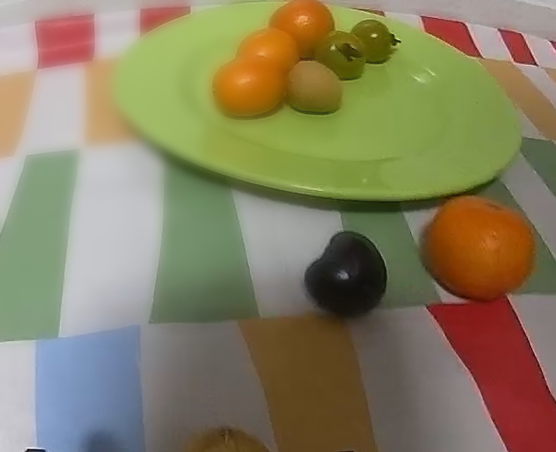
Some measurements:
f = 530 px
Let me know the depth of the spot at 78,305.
17.3 centimetres
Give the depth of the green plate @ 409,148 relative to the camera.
25.3 centimetres
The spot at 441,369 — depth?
16.6 centimetres
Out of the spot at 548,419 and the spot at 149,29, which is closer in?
the spot at 548,419
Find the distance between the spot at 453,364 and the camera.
16.8 centimetres
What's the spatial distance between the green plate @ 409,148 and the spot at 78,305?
17.1 centimetres
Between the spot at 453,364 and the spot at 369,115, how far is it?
14.8 centimetres
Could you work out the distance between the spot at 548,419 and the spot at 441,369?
4.4 centimetres
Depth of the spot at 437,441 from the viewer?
14.7 centimetres
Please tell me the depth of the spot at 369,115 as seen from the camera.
27.3 centimetres
